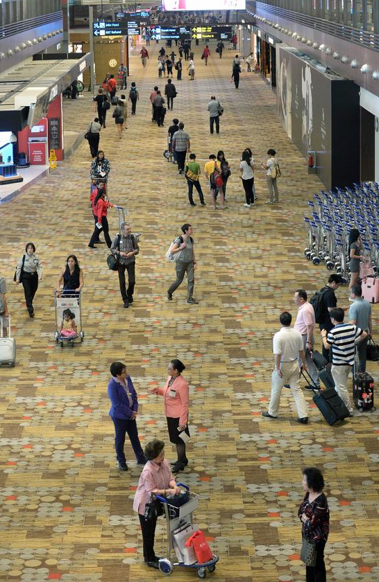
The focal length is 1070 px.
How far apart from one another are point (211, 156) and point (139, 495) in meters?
17.1

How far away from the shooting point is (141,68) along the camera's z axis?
6487cm

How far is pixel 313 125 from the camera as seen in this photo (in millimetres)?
28790

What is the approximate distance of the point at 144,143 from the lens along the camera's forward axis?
118 ft

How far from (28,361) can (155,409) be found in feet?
8.31

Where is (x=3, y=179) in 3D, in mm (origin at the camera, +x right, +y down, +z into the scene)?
(-4883, -2937, 28164)

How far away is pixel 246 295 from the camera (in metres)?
17.0

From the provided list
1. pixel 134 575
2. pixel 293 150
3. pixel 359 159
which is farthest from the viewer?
pixel 293 150

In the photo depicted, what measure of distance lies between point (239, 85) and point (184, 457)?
149 ft

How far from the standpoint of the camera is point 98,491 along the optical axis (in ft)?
32.9

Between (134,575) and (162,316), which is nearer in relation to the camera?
(134,575)

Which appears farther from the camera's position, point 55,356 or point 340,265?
point 340,265

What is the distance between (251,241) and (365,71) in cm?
462

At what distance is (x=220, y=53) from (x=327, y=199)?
53.4m

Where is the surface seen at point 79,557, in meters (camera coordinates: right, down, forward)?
(-0.90, 2.19, 8.80)

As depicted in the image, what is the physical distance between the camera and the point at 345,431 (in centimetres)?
1136

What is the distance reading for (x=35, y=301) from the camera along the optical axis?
16.9m

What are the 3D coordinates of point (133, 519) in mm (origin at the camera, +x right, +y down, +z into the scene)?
(-492, 2021, 9459)

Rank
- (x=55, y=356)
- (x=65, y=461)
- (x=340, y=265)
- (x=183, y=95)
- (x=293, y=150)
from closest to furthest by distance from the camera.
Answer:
(x=65, y=461)
(x=55, y=356)
(x=340, y=265)
(x=293, y=150)
(x=183, y=95)

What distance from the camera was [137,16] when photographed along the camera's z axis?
178ft

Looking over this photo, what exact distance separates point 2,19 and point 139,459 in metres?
23.1

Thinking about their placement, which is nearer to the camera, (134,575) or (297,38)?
(134,575)

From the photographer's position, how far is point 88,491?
1005 cm
